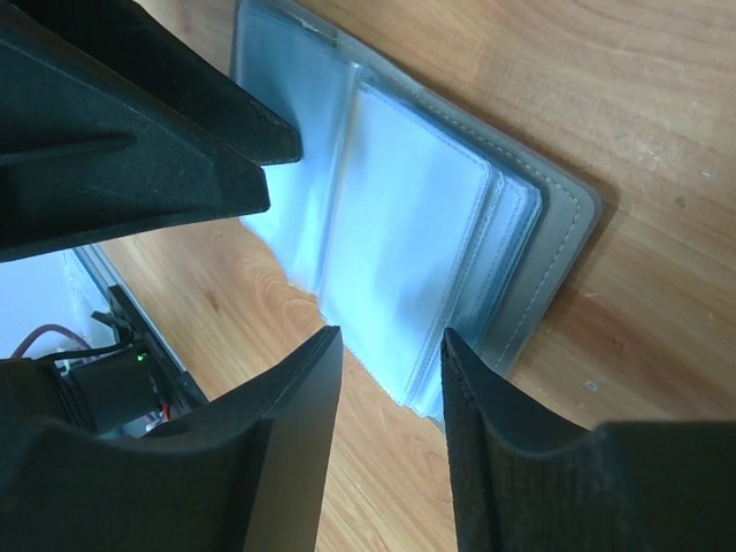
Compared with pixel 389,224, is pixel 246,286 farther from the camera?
yes
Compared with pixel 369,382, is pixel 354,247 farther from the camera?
no
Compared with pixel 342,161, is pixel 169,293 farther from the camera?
yes
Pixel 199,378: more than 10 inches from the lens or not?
yes
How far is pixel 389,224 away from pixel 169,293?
11.1 inches
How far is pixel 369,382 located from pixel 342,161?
I get 3.8 inches.
